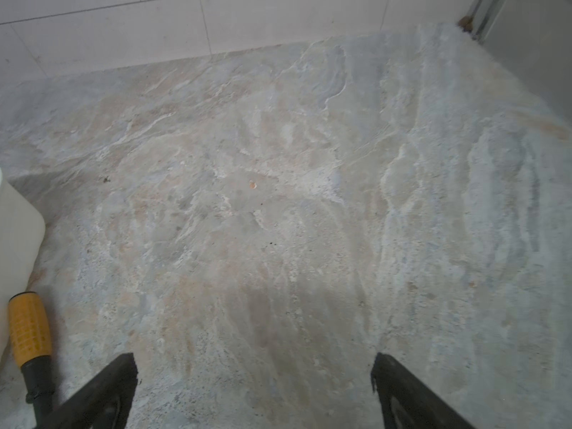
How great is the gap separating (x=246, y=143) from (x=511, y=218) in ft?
0.841

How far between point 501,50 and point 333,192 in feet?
1.283

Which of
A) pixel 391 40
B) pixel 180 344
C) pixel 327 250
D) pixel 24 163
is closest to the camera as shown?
pixel 180 344

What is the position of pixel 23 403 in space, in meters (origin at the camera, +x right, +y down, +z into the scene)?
(-0.188, 0.126, 0.144)

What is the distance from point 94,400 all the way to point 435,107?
382 mm

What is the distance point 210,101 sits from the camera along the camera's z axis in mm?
343

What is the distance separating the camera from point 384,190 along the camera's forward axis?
24.6cm

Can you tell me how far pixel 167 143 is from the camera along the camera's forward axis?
0.964 feet

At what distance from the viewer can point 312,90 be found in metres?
0.345

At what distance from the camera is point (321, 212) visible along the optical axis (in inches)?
9.12

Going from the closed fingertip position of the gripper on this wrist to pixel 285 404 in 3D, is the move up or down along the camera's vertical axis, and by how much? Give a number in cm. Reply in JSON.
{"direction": "down", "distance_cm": 5.9}

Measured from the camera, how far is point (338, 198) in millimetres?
241

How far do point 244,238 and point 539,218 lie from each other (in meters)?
0.247

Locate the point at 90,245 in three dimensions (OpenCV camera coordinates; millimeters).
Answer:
(-192, 29, 213)

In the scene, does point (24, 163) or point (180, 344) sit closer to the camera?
point (180, 344)

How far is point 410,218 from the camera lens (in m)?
0.227

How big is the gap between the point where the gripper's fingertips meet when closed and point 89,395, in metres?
0.054

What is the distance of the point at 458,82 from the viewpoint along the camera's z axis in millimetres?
343

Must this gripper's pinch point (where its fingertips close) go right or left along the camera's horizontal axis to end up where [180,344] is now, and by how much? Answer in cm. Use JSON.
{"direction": "left", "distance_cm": 6.6}

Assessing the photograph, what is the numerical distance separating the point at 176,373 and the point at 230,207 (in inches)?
5.41

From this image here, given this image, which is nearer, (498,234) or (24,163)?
(498,234)

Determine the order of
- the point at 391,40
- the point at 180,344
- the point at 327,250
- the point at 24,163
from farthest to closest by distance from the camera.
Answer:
the point at 391,40
the point at 24,163
the point at 327,250
the point at 180,344

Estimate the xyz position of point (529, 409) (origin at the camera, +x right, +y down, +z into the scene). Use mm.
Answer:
(140, 106, 154)

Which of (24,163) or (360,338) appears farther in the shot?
(24,163)

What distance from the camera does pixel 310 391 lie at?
15.5cm

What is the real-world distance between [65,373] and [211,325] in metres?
0.112

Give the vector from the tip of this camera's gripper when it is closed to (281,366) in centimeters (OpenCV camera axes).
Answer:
(0.9, 4.3, 7.1)
